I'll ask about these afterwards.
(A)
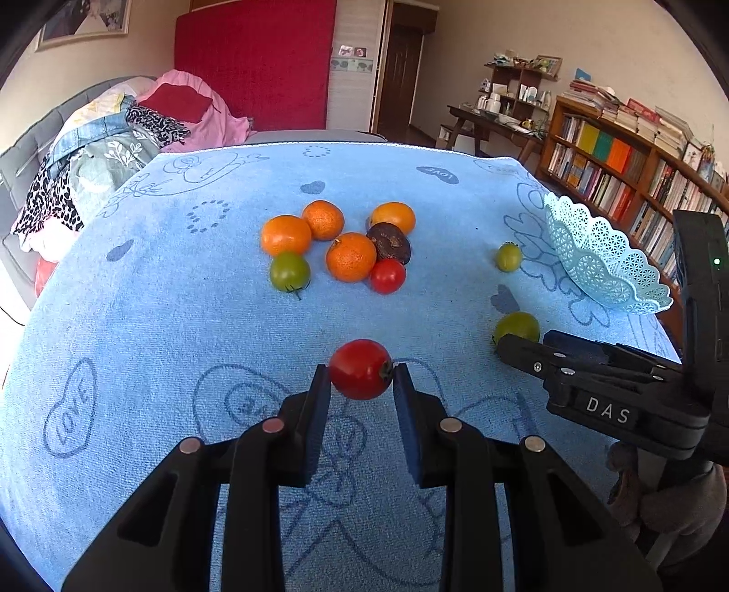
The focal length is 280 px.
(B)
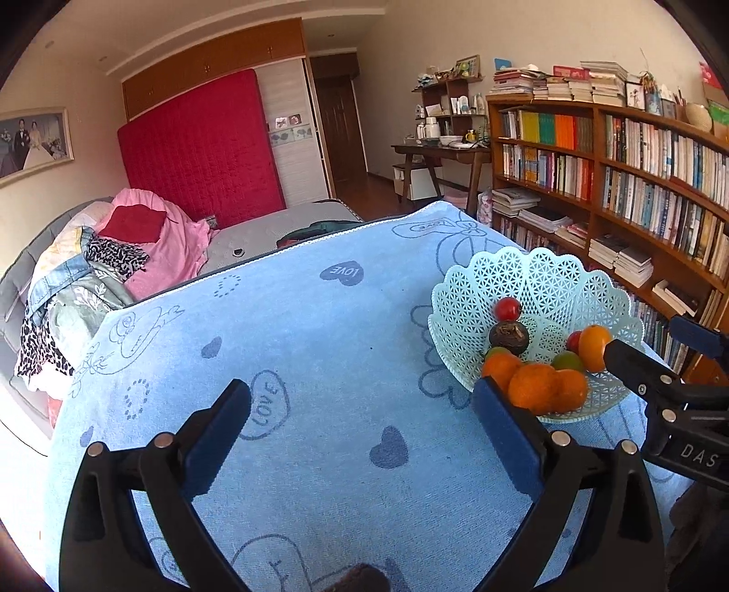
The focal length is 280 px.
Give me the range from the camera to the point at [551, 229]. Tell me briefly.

Estimated at 50.7 inches.

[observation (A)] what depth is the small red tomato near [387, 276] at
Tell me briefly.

About 7.9 inches from the camera.

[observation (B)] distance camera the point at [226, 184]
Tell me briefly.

It's 100.6 inches away.

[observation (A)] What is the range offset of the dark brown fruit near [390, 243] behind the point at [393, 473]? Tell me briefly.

3.8 inches more distance.

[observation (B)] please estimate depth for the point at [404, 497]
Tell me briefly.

The camera is 6.4 inches from the point at [404, 497].

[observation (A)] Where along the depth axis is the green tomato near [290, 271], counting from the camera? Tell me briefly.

Looks like 7.4 inches.

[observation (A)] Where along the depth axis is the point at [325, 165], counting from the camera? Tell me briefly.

The depth is 14.6 inches.

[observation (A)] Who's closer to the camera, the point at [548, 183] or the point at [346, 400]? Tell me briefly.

Closer: the point at [346, 400]

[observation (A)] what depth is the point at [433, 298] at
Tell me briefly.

Maybe 8.5 inches.

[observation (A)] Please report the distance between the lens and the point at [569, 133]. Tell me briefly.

46.6 inches.

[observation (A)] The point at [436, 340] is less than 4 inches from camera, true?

No.

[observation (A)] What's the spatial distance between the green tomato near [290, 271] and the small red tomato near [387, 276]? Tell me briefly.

Best guess: 2.7 inches.

